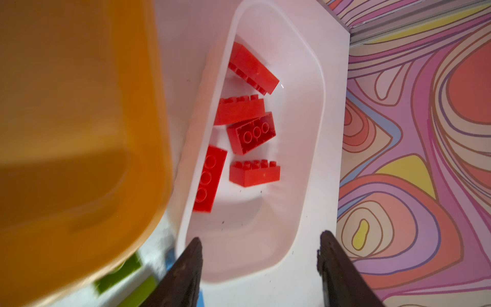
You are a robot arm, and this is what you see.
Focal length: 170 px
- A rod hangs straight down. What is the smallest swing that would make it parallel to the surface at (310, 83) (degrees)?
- 9°
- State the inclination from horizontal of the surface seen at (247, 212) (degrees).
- 2°
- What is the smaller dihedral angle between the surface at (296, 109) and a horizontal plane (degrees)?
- 82°
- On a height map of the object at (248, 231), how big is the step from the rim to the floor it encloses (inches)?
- 2.5 inches
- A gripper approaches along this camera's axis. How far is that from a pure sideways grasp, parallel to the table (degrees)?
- 49°
